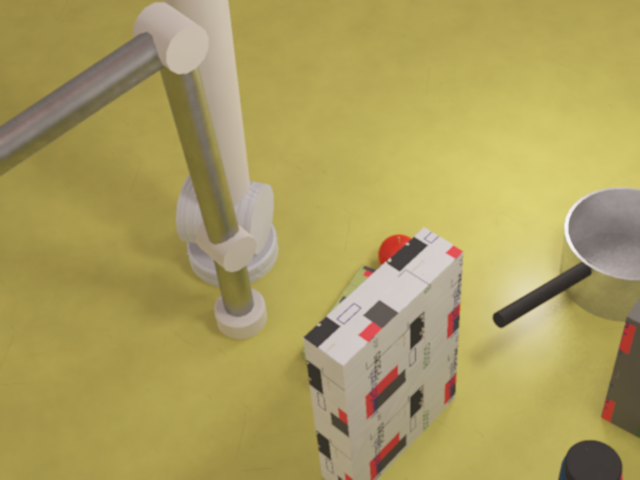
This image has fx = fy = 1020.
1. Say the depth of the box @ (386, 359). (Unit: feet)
3.7ft
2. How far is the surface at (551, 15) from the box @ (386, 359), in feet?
3.3ft
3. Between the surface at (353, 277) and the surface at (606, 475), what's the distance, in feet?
1.6ft
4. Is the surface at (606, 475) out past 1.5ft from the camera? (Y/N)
Y
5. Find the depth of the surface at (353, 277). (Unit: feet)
4.8ft
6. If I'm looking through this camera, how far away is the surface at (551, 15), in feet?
6.2ft
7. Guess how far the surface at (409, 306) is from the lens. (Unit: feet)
3.6ft
